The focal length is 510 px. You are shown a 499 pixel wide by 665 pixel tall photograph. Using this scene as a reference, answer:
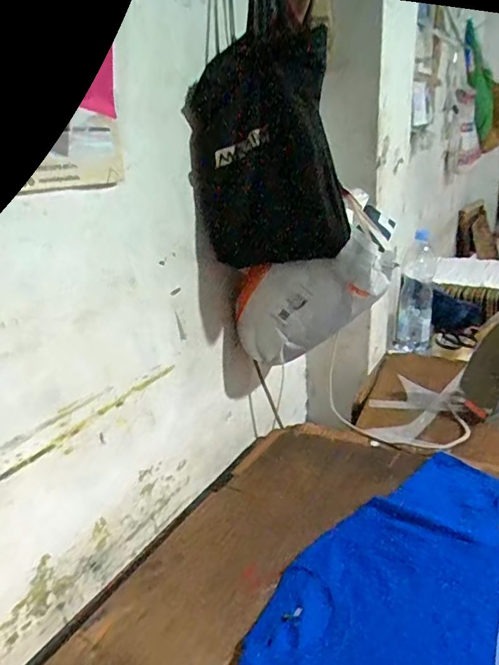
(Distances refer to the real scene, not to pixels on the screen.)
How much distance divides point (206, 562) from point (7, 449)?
0.324m

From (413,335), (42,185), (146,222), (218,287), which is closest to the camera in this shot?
(42,185)

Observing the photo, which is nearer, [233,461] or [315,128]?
[315,128]

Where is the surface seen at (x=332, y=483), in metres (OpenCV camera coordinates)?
(0.152, 0.276, 0.933)

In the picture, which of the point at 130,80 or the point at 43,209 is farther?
the point at 130,80

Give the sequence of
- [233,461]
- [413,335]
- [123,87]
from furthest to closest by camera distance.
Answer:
[413,335]
[233,461]
[123,87]

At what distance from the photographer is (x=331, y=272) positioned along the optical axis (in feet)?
2.855

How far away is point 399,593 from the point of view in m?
0.707

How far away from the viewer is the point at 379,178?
1193mm

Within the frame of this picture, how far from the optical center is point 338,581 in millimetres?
717

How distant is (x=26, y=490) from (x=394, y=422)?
752mm

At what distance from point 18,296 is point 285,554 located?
520mm

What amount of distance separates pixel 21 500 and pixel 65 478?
7.0 cm

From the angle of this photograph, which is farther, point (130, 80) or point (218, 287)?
point (218, 287)

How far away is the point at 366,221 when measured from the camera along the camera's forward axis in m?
0.931

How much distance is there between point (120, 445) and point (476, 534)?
1.864 feet

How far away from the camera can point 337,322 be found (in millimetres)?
928

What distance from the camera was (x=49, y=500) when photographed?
2.238 feet

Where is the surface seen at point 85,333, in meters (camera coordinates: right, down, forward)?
(-0.220, 0.001, 0.685)

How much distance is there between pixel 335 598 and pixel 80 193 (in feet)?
2.072

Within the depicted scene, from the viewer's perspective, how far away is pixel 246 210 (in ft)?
2.900

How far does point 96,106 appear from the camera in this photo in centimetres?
57.0

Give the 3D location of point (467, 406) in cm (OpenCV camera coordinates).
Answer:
(47.1, 15.9, 110.1)
